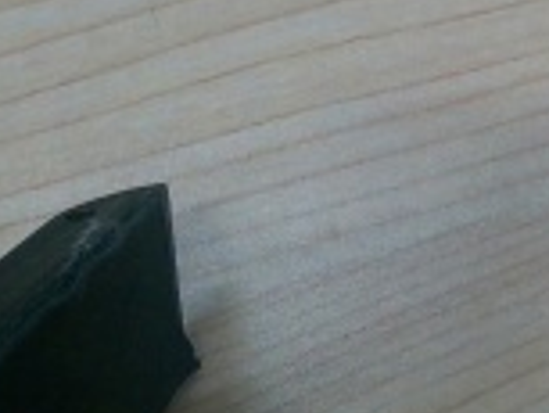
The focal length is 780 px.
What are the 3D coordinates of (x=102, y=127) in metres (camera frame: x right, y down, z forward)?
(-0.025, -0.012, 0.124)

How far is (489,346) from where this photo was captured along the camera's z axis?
9.8 centimetres

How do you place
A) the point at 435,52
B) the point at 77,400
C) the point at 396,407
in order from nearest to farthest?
the point at 77,400 → the point at 396,407 → the point at 435,52

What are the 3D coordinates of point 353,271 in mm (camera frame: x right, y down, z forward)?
(11, 9, 106)

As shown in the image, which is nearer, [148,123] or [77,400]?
[77,400]

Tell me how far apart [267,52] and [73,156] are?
0.03 m

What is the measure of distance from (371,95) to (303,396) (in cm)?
4.6

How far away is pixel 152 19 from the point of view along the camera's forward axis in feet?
0.43

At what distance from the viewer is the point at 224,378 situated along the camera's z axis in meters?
0.10

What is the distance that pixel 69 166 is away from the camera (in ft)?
0.40

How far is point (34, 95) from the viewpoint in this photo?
0.13 meters

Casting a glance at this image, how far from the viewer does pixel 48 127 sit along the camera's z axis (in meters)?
0.12

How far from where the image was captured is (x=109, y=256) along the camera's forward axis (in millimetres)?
81

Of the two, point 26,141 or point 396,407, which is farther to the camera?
point 26,141

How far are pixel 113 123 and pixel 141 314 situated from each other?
0.149 feet

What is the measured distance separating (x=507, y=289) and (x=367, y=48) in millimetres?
45

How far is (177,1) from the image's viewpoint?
0.13 meters

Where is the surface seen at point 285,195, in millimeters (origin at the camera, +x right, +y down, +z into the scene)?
(2, -2, 113)

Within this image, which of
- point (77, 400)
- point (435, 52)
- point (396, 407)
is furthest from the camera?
point (435, 52)

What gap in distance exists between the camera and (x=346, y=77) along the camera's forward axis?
120mm

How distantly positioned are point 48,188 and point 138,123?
15 millimetres

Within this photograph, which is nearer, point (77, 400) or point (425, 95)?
point (77, 400)

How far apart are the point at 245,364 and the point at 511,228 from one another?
4.0cm
